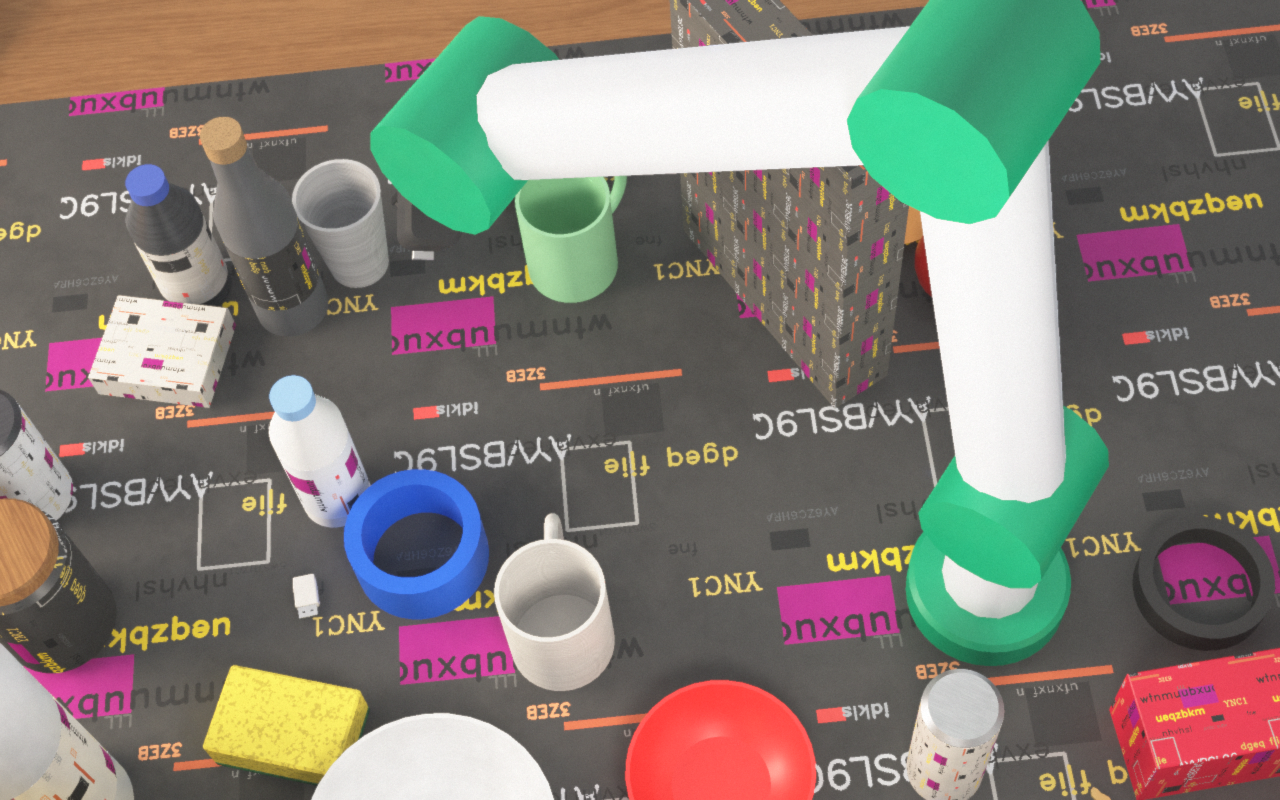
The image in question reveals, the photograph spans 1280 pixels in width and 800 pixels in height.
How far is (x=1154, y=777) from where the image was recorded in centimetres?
120.2

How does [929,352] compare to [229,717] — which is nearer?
[229,717]

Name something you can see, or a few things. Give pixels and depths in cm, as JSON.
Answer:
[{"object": "sponge", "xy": [283, 725], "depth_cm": 127.1}]

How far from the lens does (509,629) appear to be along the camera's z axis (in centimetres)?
123.9

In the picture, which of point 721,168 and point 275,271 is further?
point 275,271

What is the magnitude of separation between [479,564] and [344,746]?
0.168 m

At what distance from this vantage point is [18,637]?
1.272 metres

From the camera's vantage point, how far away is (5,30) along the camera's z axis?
2.499 m

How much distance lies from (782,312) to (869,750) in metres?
0.344

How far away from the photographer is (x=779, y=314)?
1.407m

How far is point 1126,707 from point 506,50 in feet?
2.011

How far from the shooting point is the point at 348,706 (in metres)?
1.276

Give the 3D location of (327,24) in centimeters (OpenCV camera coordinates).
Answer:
(-43.0, -51.6, 247.2)

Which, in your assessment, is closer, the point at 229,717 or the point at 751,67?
the point at 751,67

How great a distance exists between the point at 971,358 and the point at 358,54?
5.249 feet

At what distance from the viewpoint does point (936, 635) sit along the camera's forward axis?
4.237ft

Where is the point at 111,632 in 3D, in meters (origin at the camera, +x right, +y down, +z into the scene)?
(-0.396, 0.174, 1.347)

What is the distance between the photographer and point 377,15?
8.119 feet
